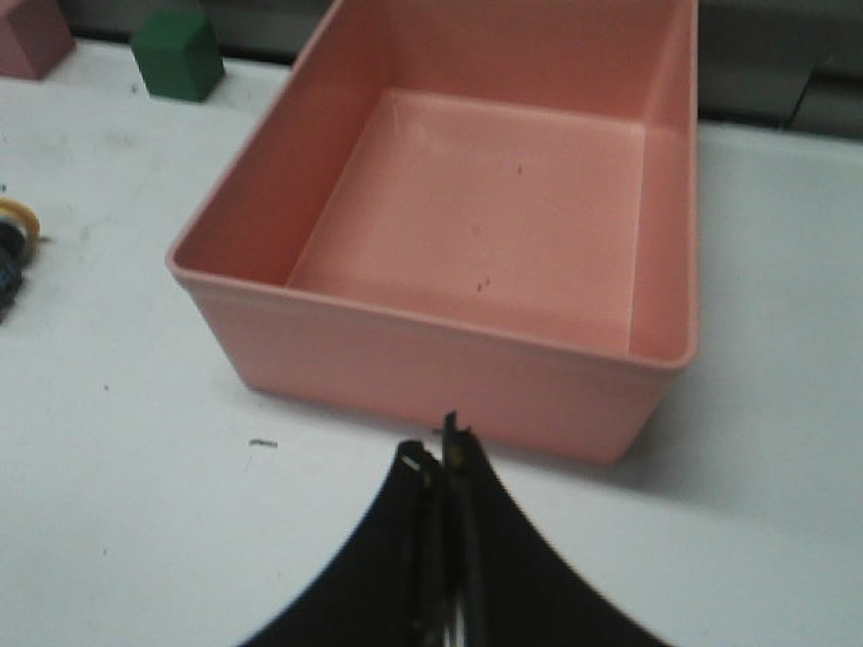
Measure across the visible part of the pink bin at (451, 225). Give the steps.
Actual size ~ 24.3 cm
Opposite edges: (185, 231), (695, 231)
Apparent size = 695 - 185 = 510 px
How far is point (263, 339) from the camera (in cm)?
33.1
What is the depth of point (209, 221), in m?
0.335
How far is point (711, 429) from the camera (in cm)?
36.5
